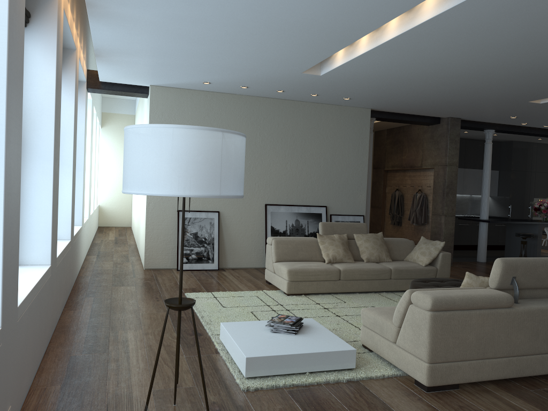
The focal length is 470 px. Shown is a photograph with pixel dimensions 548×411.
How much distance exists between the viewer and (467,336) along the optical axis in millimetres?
3484

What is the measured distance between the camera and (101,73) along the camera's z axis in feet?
23.0

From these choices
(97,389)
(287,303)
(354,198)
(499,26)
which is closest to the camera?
(97,389)

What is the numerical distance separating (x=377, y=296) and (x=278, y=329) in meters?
2.73

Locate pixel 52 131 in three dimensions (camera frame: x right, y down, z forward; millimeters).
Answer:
(-1890, -627, 4044)

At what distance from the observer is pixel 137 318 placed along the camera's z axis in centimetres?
495

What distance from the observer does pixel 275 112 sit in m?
8.33

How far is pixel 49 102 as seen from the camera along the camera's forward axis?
13.2 ft

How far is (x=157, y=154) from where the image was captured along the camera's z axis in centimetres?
244

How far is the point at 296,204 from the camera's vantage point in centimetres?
854

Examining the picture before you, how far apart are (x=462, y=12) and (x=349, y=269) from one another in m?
3.54

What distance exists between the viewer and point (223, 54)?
5.68m

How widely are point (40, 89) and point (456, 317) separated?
378cm

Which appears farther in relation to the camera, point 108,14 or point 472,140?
point 472,140

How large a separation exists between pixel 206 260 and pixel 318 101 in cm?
341

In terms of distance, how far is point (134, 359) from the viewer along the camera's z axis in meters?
3.80

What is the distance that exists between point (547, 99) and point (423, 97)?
199 centimetres

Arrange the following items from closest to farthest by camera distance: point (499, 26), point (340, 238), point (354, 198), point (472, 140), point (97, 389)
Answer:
1. point (97, 389)
2. point (499, 26)
3. point (340, 238)
4. point (354, 198)
5. point (472, 140)

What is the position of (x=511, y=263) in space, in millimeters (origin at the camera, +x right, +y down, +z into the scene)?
(1898, 463, 3788)

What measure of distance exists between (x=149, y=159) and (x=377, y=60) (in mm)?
4007

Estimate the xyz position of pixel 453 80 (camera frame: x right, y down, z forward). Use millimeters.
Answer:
(2437, -1703, 6441)

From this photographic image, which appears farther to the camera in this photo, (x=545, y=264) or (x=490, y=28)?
(x=490, y=28)

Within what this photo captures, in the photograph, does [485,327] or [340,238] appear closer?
[485,327]
